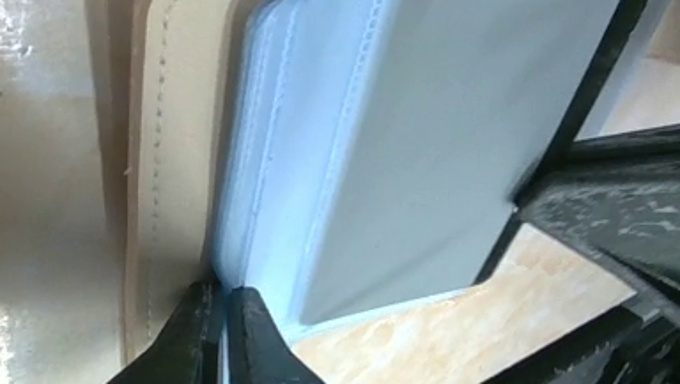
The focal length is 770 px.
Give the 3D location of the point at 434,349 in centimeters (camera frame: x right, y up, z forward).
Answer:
(3.0, -5.2, 25.7)

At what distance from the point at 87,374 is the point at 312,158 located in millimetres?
59

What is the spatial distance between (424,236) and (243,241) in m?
0.049

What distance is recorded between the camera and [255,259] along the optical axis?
0.140 metres

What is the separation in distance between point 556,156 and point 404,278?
4.2 centimetres

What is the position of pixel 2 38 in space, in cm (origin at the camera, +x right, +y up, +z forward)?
(-4.3, 2.0, 9.2)

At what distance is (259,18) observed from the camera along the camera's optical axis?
0.109 meters

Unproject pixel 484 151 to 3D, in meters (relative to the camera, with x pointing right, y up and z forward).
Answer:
(0.028, 0.008, 0.162)

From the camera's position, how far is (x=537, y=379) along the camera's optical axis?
0.372 meters

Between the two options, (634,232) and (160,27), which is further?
(634,232)

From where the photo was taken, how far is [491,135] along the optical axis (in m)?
0.159

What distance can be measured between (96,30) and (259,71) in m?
0.025

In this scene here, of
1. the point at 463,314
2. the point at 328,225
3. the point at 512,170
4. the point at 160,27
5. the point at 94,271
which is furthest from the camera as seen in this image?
the point at 463,314

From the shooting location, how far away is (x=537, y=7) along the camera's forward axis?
5.72 inches

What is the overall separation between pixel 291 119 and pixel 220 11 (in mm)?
24

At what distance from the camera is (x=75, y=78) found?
0.337 feet

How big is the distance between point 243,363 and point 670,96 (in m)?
0.214

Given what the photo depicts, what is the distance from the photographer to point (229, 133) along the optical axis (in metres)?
0.120

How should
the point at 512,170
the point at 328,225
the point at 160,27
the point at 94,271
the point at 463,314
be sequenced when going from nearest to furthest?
the point at 160,27 < the point at 94,271 < the point at 328,225 < the point at 512,170 < the point at 463,314

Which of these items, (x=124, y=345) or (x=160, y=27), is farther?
(x=124, y=345)

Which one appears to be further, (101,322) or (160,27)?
(101,322)

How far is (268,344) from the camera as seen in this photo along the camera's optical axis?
0.108 meters

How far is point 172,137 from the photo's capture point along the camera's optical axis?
113 millimetres
